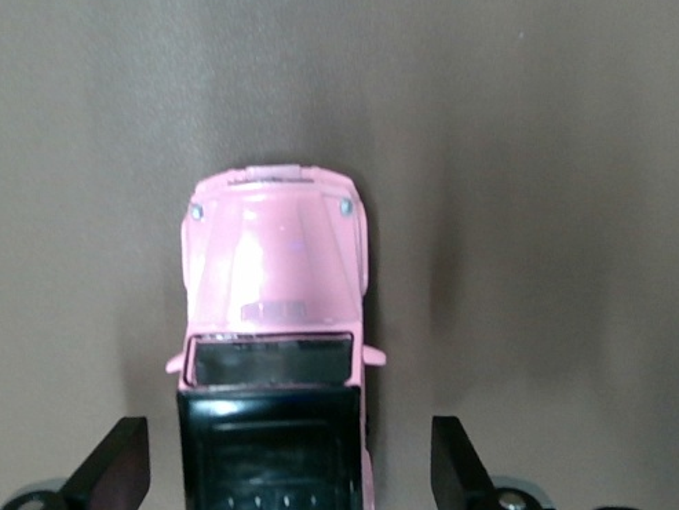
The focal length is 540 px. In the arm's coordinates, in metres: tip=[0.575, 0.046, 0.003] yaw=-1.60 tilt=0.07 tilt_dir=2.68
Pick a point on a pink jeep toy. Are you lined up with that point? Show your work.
Pink jeep toy: pixel (276, 350)
Where the gripper would land: (290, 432)
Offset right in the image ≈ 0.000 m
Offset up in the image ≈ 0.037 m
Image right, in the arm's axes = (cos(yaw), sin(yaw)) = (cos(-1.60), sin(-1.60)) = (-0.029, -1.000)
Image up, in the arm's axes = (-sin(yaw), cos(yaw)) = (1.000, -0.029)
Move = offset right * image right + offset up * image up = 0.000 * (-0.029, -1.000) + 0.037 * (1.000, -0.029) = (0.037, -0.001) m
Target = tip + move = (0.575, 0.046) + (0.037, -0.001) = (0.612, 0.045) m
Length of the move = sqrt(0.037^2 + (-0.001)^2) = 0.037 m
Lined up (within 0.02 m)? 0.037 >= 0.02, so no
